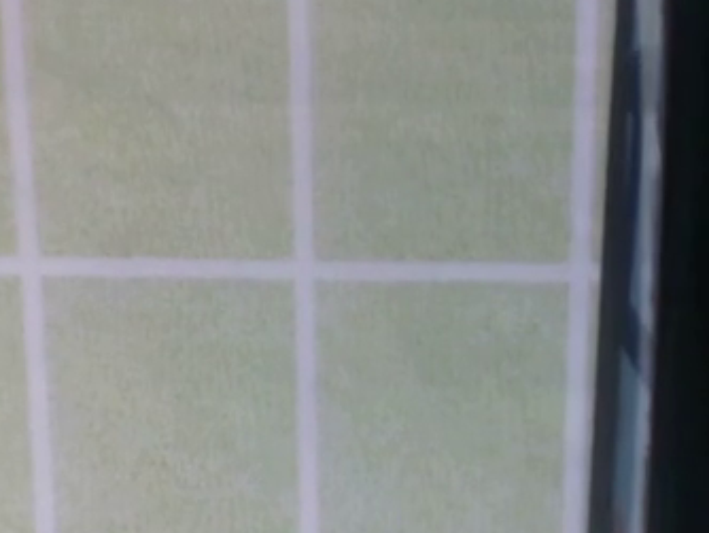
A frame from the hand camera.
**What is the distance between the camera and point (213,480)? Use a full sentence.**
Looking through the camera, point (213,480) is about 0.195 m away.

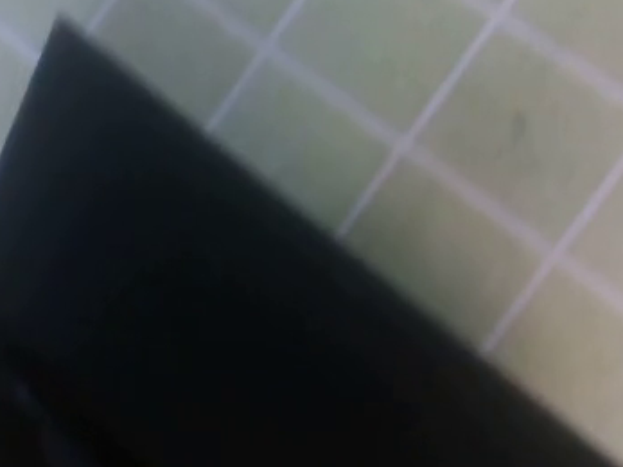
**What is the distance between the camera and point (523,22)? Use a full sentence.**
Looking through the camera, point (523,22) is about 0.284 m away.

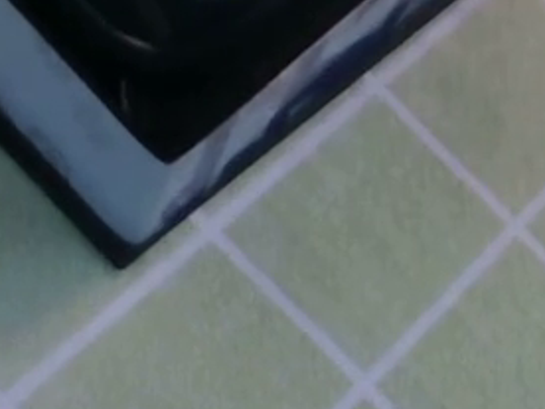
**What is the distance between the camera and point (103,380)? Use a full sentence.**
Looking through the camera, point (103,380) is about 0.215 m away.

